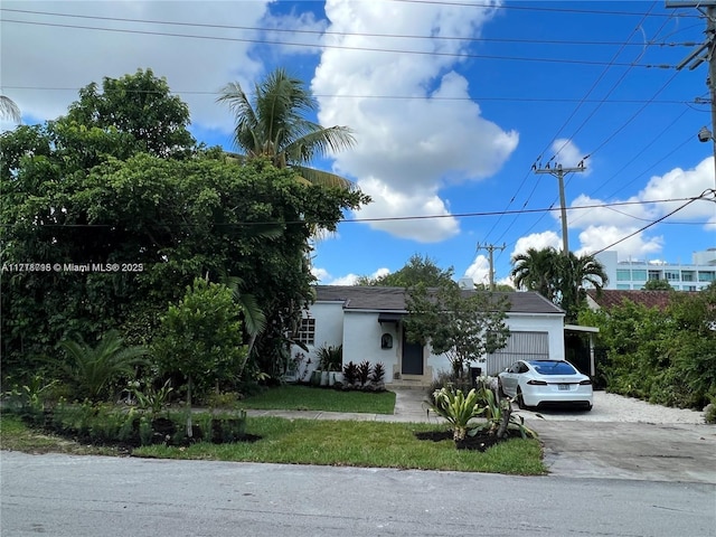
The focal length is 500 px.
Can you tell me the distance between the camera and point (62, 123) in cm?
1376

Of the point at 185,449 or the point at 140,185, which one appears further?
the point at 140,185

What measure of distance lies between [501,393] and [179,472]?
37.3 ft

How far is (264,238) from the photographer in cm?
1384

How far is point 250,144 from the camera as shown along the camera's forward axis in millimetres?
18297

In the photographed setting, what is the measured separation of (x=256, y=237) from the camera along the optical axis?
44.8ft

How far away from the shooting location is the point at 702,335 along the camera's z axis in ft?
44.1

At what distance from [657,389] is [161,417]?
44.9 feet

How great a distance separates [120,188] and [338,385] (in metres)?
9.62

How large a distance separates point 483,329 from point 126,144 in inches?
450

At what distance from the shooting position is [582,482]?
6387 millimetres

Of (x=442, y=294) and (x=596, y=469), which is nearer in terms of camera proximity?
(x=596, y=469)

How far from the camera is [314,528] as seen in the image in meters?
4.57

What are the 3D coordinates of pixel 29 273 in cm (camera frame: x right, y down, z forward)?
(-889, 14, 1348)

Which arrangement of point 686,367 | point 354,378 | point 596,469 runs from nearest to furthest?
point 596,469
point 686,367
point 354,378

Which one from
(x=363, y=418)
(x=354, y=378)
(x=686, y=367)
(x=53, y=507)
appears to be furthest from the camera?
(x=354, y=378)

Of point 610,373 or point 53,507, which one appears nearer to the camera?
point 53,507

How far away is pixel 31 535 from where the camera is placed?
4.26 m

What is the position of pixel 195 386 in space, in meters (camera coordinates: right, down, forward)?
(-2.76, 2.00, 8.45)

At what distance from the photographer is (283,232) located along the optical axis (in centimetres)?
1409

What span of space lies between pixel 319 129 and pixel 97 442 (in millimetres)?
12704

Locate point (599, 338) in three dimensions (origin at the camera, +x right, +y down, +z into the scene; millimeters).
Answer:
(9203, 2669, 19000)

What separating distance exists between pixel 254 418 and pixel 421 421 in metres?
3.57
